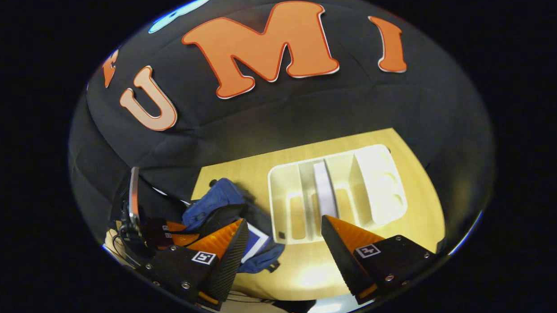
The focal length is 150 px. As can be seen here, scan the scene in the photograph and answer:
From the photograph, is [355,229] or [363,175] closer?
[355,229]

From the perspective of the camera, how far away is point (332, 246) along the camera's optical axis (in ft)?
0.304

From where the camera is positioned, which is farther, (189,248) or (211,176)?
(211,176)

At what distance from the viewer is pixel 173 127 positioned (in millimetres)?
443

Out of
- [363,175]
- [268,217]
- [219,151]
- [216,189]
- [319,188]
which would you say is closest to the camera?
[319,188]

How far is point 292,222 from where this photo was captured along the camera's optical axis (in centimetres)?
42.6

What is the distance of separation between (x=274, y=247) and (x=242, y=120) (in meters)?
0.486

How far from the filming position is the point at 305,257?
1.206ft

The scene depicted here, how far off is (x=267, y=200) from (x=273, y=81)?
1.544 ft

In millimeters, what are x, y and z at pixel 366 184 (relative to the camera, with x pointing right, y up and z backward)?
(228, -82, -314)

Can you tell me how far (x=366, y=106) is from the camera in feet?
1.483

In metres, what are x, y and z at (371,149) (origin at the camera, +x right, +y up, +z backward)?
(0.261, 0.025, -0.340)

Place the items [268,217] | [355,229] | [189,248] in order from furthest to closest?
[268,217], [355,229], [189,248]

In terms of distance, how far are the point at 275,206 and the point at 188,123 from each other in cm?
45.0

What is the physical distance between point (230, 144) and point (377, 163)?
0.557 metres

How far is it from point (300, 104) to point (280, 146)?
0.829 ft

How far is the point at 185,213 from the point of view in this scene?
1.490ft

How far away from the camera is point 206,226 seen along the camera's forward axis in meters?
0.237

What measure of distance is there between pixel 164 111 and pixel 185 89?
13.5 centimetres

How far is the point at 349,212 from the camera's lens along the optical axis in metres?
0.396

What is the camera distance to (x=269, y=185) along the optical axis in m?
0.375

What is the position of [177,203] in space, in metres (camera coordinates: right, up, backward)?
(-0.666, -0.344, -0.721)

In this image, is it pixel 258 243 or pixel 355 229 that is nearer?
pixel 355 229
